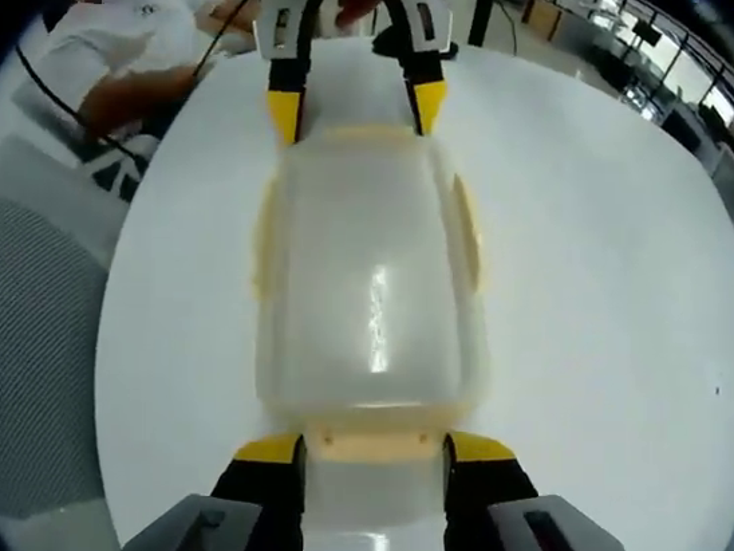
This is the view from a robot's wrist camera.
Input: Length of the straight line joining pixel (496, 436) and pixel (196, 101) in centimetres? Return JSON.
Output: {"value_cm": 40.6}
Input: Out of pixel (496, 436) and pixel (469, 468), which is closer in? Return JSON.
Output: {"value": "pixel (469, 468)"}
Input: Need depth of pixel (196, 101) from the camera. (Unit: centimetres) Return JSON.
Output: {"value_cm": 23.7}
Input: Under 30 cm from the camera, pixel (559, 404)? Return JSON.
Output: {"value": true}
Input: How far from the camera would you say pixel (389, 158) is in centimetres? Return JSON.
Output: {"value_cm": 18.4}
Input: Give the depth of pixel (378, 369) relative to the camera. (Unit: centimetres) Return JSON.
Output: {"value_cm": 13.1}
